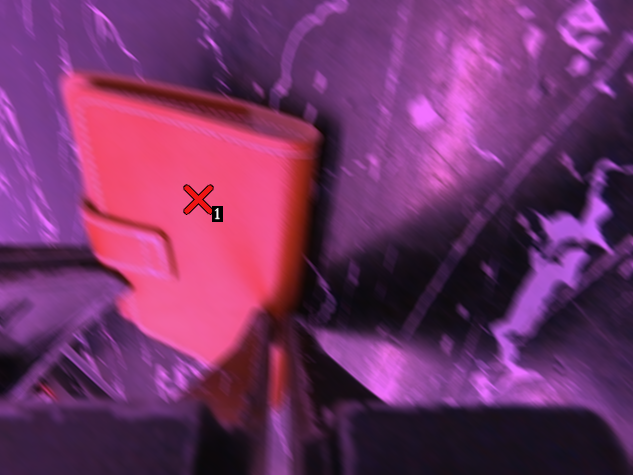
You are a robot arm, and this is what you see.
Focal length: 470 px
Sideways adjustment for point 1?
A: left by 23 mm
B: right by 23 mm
A: left by 23 mm
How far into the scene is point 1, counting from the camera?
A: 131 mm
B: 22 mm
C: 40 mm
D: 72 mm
A: 131 mm
